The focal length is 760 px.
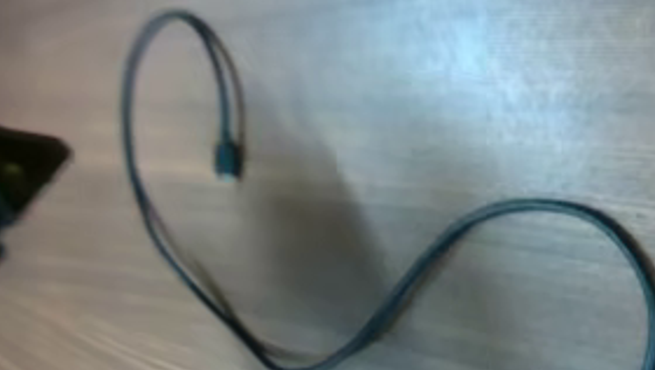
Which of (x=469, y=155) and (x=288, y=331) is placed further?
(x=288, y=331)

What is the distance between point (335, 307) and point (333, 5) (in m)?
0.176

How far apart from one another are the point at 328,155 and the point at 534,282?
15.3cm

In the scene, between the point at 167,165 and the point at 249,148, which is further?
the point at 167,165

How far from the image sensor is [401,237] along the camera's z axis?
41.6 centimetres

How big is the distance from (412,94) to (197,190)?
199 millimetres

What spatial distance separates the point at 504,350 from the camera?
0.369m

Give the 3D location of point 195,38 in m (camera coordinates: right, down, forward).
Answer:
(-0.086, -0.100, 0.545)

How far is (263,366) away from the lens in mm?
503

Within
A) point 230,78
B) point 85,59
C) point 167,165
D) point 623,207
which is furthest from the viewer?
point 85,59

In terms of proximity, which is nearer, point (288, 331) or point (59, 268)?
point (288, 331)

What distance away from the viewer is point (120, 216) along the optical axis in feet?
2.030

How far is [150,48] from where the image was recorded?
0.584 m

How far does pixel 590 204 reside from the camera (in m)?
0.332

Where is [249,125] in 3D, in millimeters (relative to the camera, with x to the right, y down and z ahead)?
(-47, -38, 506)

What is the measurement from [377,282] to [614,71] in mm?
179

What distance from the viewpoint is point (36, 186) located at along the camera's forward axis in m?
0.416

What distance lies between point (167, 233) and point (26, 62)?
247 mm

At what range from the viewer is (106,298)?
0.636m

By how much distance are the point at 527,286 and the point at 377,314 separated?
99mm

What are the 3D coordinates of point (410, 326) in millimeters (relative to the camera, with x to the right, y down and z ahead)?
(46, 77, 413)

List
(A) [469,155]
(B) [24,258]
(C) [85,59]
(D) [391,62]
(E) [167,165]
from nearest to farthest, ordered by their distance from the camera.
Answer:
(A) [469,155], (D) [391,62], (E) [167,165], (C) [85,59], (B) [24,258]

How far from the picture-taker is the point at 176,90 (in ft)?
1.843
